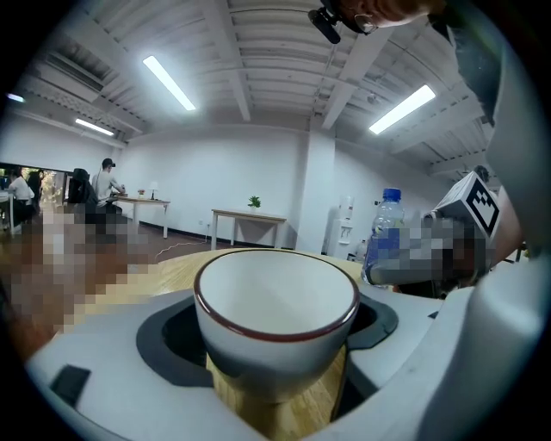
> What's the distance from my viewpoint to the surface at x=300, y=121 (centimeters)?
Approximately 236.3cm.
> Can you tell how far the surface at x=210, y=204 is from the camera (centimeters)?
The camera is 261.0cm from the surface at x=210, y=204.
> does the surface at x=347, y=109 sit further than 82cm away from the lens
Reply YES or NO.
YES
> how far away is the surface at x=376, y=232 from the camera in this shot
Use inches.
I'd estimate 9.3in.
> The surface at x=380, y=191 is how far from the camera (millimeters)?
I'd estimate 2567mm.
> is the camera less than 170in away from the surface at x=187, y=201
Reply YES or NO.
YES
